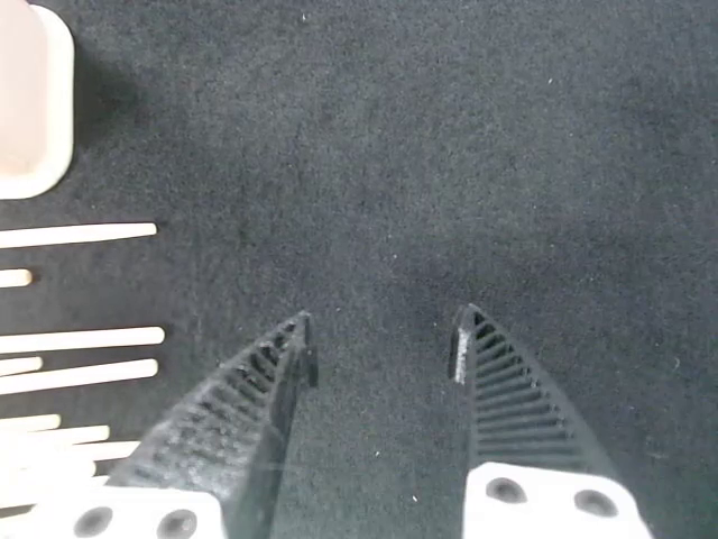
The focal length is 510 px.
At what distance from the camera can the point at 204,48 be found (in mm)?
187

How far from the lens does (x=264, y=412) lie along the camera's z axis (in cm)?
9.3

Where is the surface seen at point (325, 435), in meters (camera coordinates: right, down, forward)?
(-0.009, 0.058, 0.170)

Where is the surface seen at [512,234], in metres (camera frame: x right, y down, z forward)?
(0.055, -0.010, 0.176)

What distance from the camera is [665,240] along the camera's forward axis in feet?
0.574

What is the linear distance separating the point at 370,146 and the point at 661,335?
0.385ft

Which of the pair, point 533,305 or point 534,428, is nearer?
point 534,428

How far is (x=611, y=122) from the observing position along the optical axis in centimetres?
18.0

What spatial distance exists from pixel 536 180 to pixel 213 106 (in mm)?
118

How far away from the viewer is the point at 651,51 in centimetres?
18.3

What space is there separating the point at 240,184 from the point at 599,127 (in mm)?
128

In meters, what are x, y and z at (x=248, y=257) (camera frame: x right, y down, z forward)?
(-0.036, -0.001, 0.178)

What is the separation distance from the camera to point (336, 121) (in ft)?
0.599

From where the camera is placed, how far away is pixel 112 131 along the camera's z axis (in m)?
0.184

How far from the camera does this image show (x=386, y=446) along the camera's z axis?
0.169m

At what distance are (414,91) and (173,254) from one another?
10.3 centimetres

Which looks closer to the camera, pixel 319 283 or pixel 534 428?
pixel 534 428

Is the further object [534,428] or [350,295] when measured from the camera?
[350,295]

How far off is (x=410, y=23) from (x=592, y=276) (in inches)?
4.37

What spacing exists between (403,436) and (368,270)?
57 mm

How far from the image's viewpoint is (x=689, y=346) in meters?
0.171
